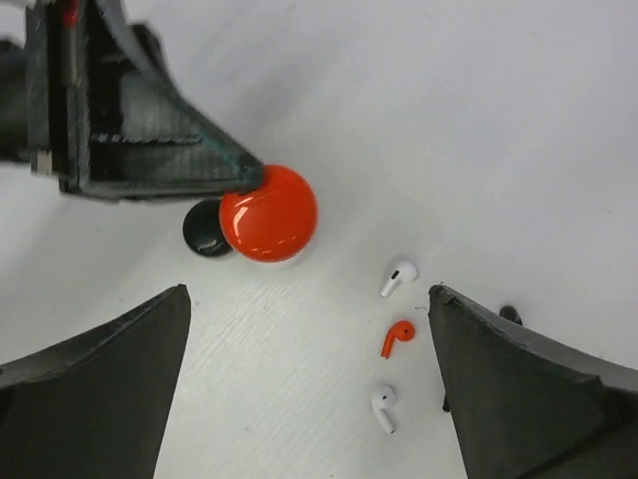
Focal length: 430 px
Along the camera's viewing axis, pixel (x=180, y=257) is 36 cm out.
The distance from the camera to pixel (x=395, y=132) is 36 cm.
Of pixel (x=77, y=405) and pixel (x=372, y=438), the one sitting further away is pixel (x=372, y=438).
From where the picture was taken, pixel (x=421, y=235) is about 33 cm away.
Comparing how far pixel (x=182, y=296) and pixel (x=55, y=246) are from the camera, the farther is pixel (x=55, y=246).
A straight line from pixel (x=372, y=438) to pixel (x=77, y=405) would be 27 cm long.
